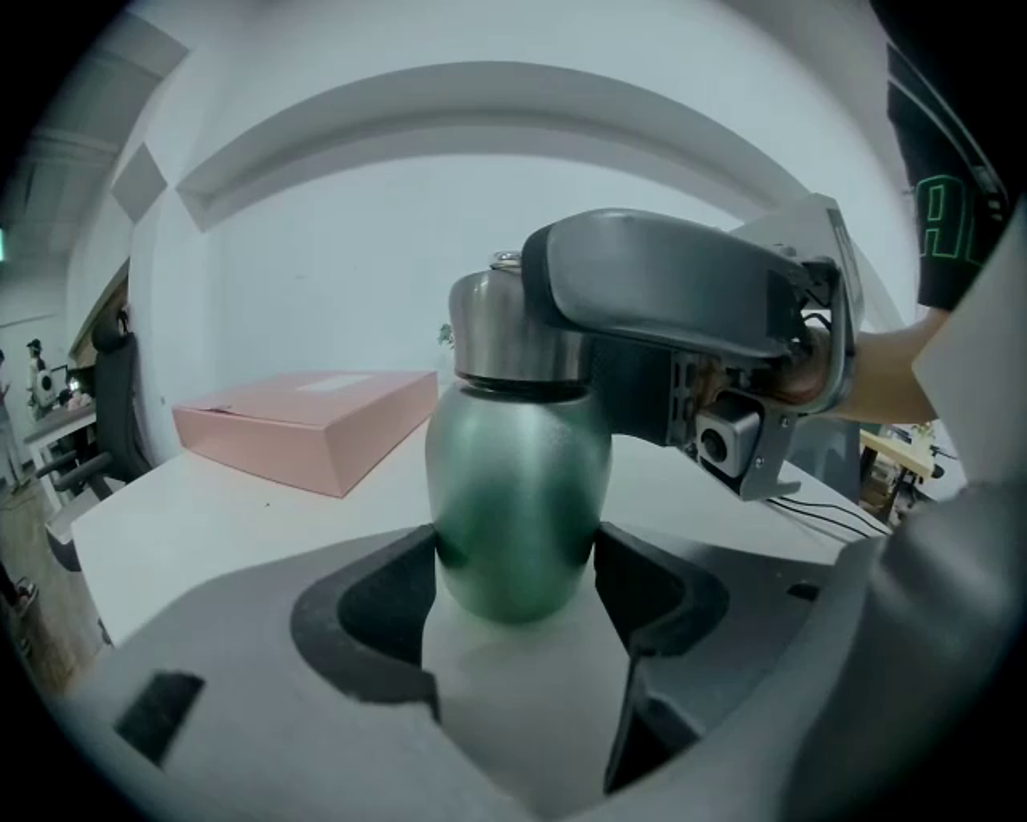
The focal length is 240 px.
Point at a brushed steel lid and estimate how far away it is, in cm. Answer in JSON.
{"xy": [499, 339], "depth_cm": 6.0}
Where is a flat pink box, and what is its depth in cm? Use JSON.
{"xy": [307, 423], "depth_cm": 14.1}
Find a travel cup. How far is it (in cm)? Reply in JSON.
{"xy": [517, 500], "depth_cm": 6.2}
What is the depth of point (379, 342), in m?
0.524
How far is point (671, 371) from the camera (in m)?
0.115
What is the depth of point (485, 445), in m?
0.062
